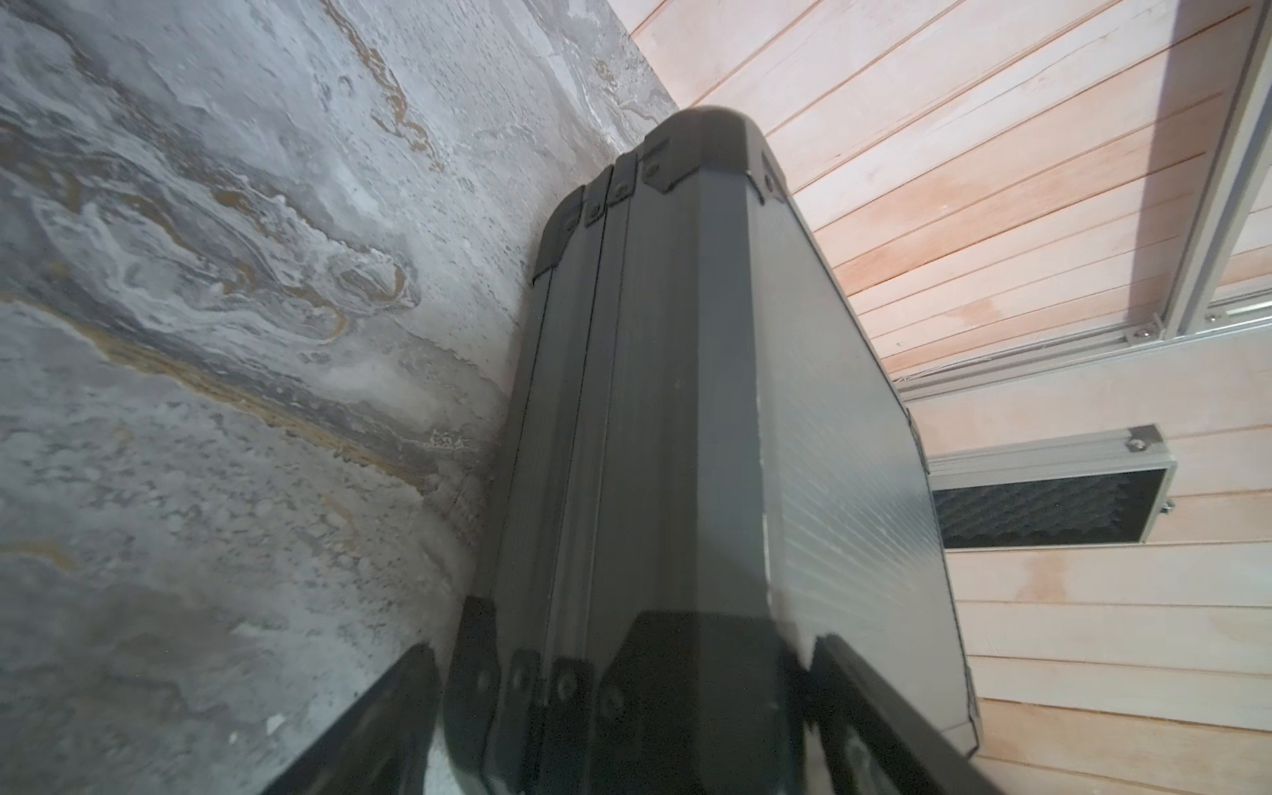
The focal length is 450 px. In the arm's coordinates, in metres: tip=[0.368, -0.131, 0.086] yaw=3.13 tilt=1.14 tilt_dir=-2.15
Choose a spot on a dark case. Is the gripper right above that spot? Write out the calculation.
Dark case: at (713, 520)
Where the gripper would land: (625, 659)
Gap right in the image ≈ 0.004 m
Gap up in the image ≈ 0.026 m
Image right, in the arm's axes = (cos(yaw), sin(yaw)) = (cos(3.13), sin(3.13)) = (-1.000, 0.012)
Image up, in the arm's axes = (-sin(yaw), cos(yaw)) = (-0.012, -1.000)
Move = gap right * image right + gap up * image up = 0.004 * (-1.000, 0.012) + 0.026 * (-0.012, -1.000) = (-0.004, -0.026) m
New position = tip + move = (0.368, -0.131) + (-0.004, -0.026) = (0.364, -0.157) m
Distance to move = sqrt((-0.004)^2 + (-0.026)^2) = 0.026 m
Lined up (within 0.02 m)? 0.026 >= 0.02, so no
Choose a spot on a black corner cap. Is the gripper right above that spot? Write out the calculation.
Black corner cap: at (558, 227)
Where the gripper would land: (625, 659)
Gap right in the image ≈ 0.011 m (as if seen from straight overhead; perspective puts the point's pixel left of the landing spot)
Gap up in the image ≈ 0.149 m
Image right, in the arm's axes = (cos(yaw), sin(yaw)) = (cos(3.13), sin(3.13)) = (-1.000, 0.012)
Image up, in the arm's axes = (-sin(yaw), cos(yaw)) = (-0.012, -1.000)
Move = gap right * image right + gap up * image up = 0.011 * (-1.000, 0.012) + 0.149 * (-0.012, -1.000) = (-0.013, -0.149) m
New position = tip + move = (0.368, -0.131) + (-0.013, -0.149) = (0.355, -0.280) m
Distance to move = sqrt((-0.013)^2 + (-0.149)^2) = 0.150 m
Lined up (within 0.02 m)? 0.150 >= 0.02, so no
